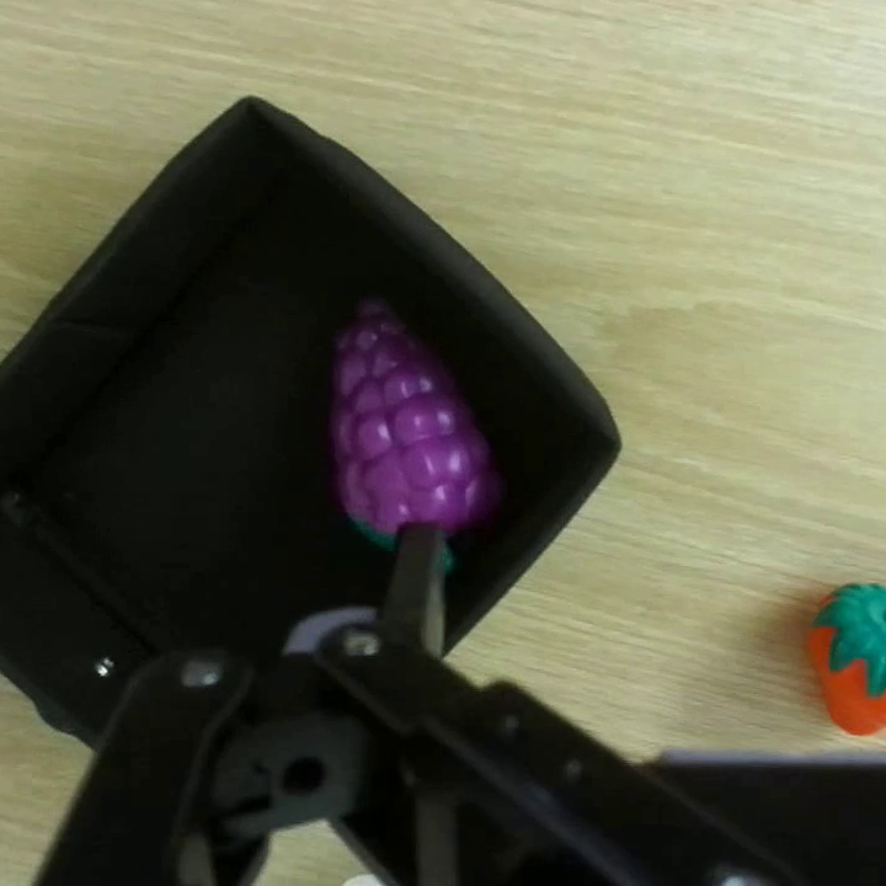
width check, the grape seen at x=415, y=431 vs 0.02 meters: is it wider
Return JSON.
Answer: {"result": true}
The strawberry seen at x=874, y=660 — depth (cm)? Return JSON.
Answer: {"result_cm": 26.5}
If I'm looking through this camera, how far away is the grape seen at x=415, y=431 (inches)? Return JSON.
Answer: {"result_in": 10.1}
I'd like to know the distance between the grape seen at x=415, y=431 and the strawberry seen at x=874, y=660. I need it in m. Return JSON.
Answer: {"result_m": 0.150}
